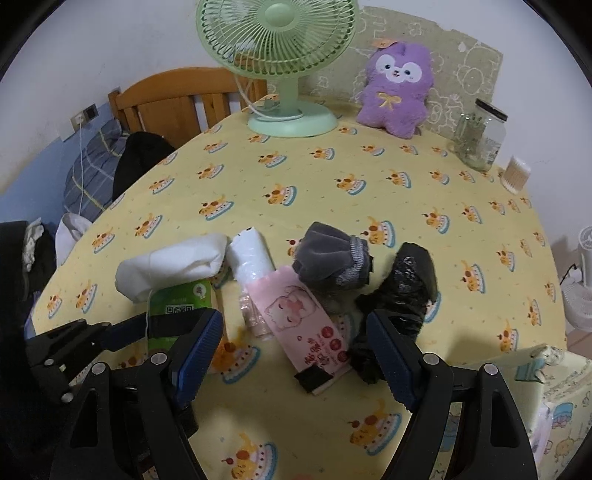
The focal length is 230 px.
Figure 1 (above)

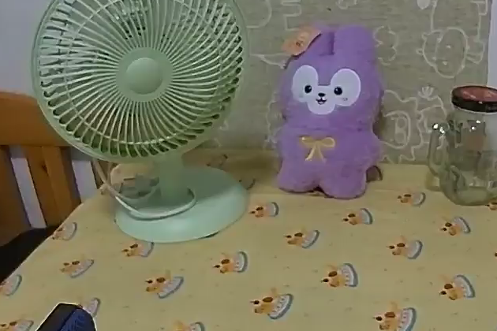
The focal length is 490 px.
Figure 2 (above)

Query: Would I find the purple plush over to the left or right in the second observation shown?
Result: Right
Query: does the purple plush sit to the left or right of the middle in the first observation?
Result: Right
